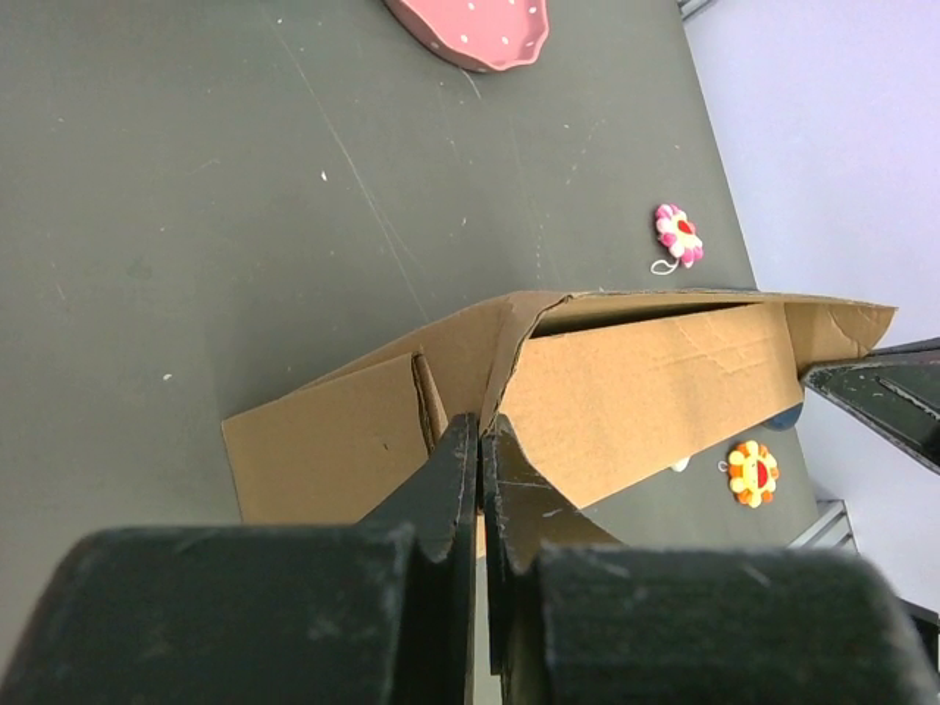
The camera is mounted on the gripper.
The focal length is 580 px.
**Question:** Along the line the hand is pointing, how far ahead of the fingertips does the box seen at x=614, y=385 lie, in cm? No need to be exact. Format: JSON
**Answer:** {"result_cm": 4}

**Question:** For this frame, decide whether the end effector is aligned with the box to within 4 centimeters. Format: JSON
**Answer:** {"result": false}

